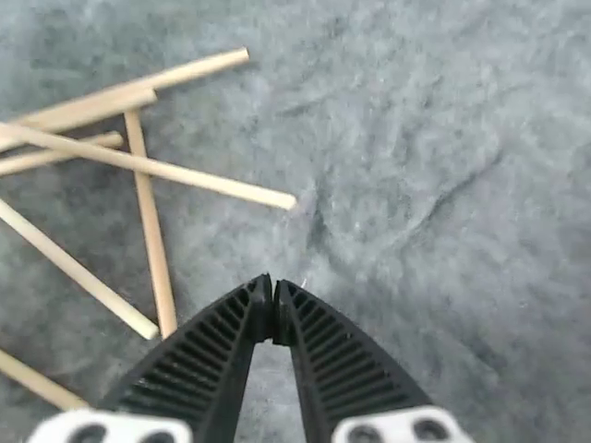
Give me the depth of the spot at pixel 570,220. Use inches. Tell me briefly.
In this image, the depth of the spot at pixel 570,220 is roughly 6.1 inches.
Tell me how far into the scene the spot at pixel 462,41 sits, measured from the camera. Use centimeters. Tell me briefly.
The z-distance from the camera to the spot at pixel 462,41 is 18.0 centimeters.
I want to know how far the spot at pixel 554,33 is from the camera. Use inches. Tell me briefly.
From the lens, the spot at pixel 554,33 is about 6.9 inches away.
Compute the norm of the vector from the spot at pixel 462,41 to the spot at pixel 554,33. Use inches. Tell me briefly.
Going straight from the spot at pixel 462,41 to the spot at pixel 554,33 covers 1.5 inches.
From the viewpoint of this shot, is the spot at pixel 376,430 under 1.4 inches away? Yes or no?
No.
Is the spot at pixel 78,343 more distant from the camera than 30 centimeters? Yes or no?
No.
